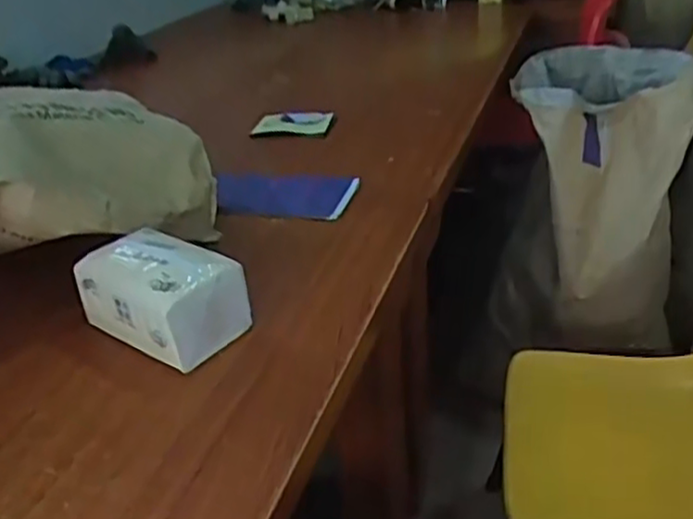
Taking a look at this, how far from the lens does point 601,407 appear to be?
0.920 m

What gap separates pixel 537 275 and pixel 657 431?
347mm

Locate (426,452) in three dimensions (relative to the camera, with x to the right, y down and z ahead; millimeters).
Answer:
(139, 334, 1216)

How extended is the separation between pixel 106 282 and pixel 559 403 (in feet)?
2.033

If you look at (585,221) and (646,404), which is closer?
(646,404)

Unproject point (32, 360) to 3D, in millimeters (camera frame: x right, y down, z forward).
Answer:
(-281, 90, 628)

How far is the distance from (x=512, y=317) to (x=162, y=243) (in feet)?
2.603

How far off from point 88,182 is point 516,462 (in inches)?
23.36

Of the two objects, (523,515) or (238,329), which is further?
(523,515)

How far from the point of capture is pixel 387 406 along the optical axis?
1123mm

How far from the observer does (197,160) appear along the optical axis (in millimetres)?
789

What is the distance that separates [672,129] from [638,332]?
1.134 feet

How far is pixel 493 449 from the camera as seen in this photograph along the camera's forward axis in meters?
1.297

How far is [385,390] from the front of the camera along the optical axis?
3.623 ft

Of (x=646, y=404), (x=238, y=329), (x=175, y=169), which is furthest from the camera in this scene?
(x=646, y=404)

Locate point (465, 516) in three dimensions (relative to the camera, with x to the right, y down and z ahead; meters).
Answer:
(0.210, 0.452, 1.236)

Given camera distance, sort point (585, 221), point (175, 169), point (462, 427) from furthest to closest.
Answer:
point (462, 427) > point (585, 221) > point (175, 169)

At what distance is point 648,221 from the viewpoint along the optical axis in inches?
42.77

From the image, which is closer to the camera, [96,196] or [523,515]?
[96,196]

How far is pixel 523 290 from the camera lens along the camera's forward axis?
3.919 ft

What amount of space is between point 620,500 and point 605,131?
1.848 feet

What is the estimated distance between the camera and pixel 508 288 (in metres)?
1.205

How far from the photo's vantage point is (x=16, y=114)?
0.715m
